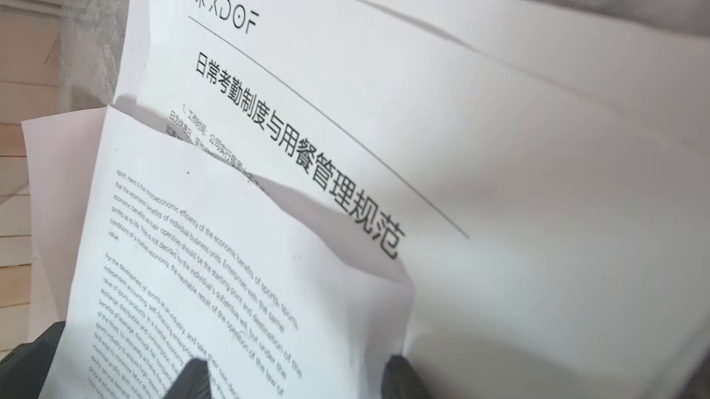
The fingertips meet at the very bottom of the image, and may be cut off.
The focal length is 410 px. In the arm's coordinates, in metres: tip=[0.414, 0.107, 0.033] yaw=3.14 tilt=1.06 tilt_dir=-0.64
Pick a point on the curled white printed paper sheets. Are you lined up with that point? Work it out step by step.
Curled white printed paper sheets: pixel (535, 231)
Spot straight below the gripper: (355, 358)
Gap right in the image ≈ 0.045 m
Gap up in the image ≈ 0.034 m
Image right, in the arm's axes = (cos(yaw), sin(yaw)) = (cos(3.14), sin(3.14)) = (-1.000, 0.002)
Image up, in the arm's axes = (-sin(yaw), cos(yaw)) = (-0.002, -1.000)
Move = gap right · image right + gap up · image up = 0.045 · (-1.000, 0.002) + 0.034 · (-0.002, -1.000) = (-0.045, -0.034) m
Goal = tip + move = (0.414, 0.107) + (-0.045, -0.034) = (0.369, 0.073) m
Length of the move = √((-0.045)² + (-0.034)²) = 0.056 m
Lined up (within 0.02 m)? 0.056 ≥ 0.02, so no
